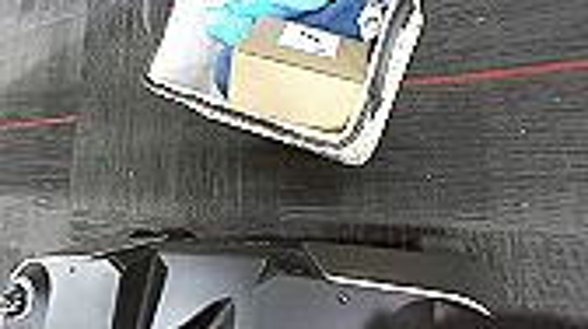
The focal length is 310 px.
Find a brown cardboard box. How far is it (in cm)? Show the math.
Pixel: (295, 85)
Edge pixels: (232, 58), (358, 89)
Size in pixels = √((358 - 232)² + (89 - 58)²) = 130 px
Physical size ≈ 15.9 cm
Depth = focal length · physical size / size in pixels = 310 · 15.9 / 130 = 37.9 cm
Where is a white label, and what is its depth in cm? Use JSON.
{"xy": [309, 40], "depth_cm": 42.4}
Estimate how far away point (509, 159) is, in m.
0.464
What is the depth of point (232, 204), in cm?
63.6
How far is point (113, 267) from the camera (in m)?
0.393
